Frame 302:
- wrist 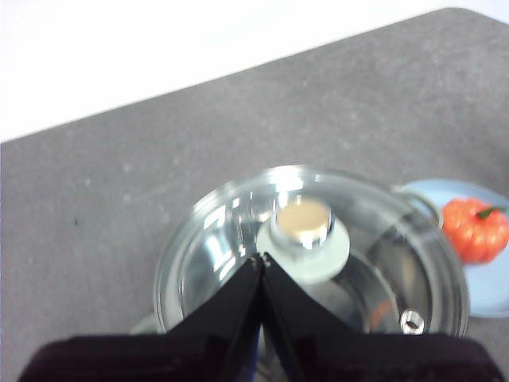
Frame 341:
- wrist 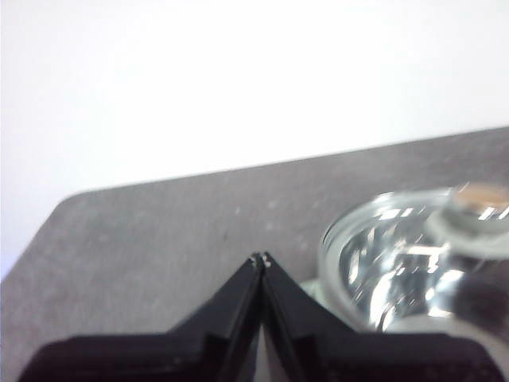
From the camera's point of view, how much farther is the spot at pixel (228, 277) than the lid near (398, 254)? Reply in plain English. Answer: It's 120 millimetres farther away.
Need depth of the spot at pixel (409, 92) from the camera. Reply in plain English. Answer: It's roughly 830 millimetres from the lens.
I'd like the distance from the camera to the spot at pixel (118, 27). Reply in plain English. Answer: Approximately 664 millimetres.
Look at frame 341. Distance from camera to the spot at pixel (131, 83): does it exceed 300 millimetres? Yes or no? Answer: yes
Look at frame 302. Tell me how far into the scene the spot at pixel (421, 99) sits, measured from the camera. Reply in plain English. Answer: 690 millimetres, roughly.
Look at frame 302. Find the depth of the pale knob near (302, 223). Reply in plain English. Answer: About 256 millimetres.
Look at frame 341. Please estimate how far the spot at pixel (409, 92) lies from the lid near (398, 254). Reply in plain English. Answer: Just about 571 millimetres.
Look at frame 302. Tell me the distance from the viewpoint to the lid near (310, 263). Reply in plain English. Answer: Estimated at 258 millimetres.
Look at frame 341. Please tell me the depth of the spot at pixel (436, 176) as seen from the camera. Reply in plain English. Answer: About 680 millimetres from the camera.
